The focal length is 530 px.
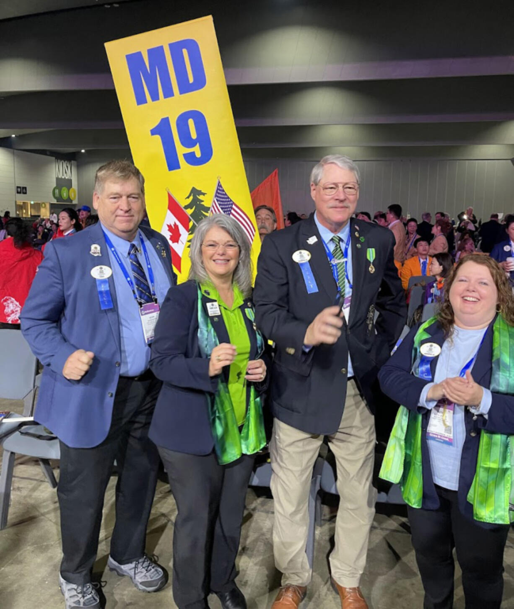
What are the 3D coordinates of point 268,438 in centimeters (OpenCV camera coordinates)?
(5, 57, 226)

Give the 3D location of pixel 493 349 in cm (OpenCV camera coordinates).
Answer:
(75, 14, 169)

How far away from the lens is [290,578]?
2168mm

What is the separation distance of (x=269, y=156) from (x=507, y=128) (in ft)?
26.9

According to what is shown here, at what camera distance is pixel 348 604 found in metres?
2.12

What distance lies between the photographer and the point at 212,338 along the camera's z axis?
6.02 feet

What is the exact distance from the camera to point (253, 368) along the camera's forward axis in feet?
6.00

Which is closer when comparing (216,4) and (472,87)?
(216,4)

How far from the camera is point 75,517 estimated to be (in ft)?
6.65

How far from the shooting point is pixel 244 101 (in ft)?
38.8

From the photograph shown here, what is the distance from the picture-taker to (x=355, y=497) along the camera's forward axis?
2.12 m

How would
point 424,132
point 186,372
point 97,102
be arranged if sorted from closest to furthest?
point 186,372, point 97,102, point 424,132

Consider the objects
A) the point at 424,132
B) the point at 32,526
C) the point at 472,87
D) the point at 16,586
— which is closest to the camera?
the point at 16,586

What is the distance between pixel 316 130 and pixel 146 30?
8408mm

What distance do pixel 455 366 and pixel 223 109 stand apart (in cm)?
214

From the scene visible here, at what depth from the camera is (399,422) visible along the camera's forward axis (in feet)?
6.14

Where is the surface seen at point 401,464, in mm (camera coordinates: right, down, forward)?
(498, 552, 1840)

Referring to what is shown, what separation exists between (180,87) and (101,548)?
2.55 m

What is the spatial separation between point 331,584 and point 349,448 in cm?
70

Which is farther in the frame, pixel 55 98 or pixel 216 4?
pixel 55 98

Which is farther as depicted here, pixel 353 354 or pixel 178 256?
pixel 178 256

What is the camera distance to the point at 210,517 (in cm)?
189

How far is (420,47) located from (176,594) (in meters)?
7.77
